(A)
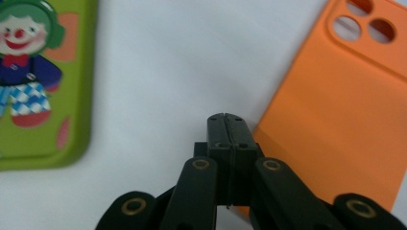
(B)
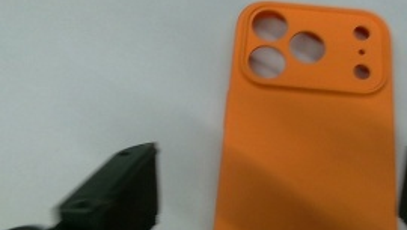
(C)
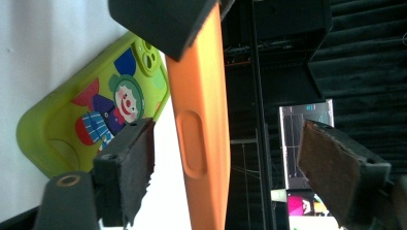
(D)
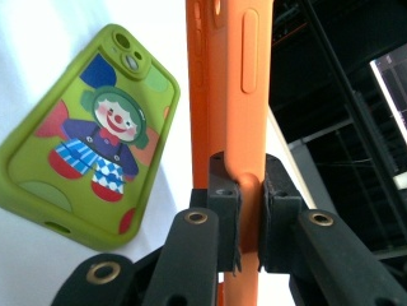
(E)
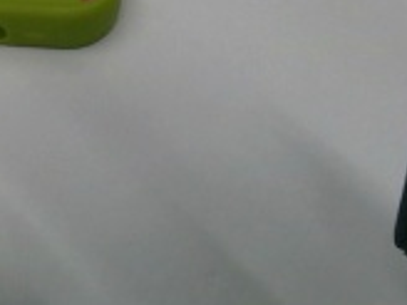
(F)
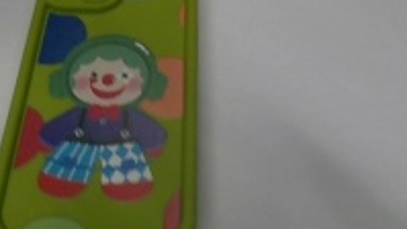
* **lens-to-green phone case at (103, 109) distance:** 7 in.
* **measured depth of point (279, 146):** 7 in.
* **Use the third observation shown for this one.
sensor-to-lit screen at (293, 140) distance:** 55 in.
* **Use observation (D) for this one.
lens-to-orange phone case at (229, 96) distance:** 3 in.
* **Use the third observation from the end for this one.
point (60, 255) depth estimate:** 5 in.
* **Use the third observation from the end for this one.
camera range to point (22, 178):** 5 in.
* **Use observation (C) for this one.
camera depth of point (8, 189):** 4 in.
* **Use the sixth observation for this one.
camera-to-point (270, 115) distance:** 8 in.
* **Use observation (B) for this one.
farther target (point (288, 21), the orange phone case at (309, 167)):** Point (288, 21).
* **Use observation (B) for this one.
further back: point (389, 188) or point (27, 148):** Point (27, 148).
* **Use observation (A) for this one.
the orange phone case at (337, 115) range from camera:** 4 in.
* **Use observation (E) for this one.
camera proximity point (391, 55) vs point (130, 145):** Point (130, 145).
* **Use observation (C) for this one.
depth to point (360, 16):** 62 in.
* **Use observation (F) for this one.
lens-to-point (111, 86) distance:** 7 in.
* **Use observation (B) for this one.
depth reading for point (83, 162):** 6 in.
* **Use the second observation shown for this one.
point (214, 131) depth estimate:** 6 in.
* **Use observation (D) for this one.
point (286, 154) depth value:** 17 in.
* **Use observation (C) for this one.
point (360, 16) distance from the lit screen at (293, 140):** 41 in.
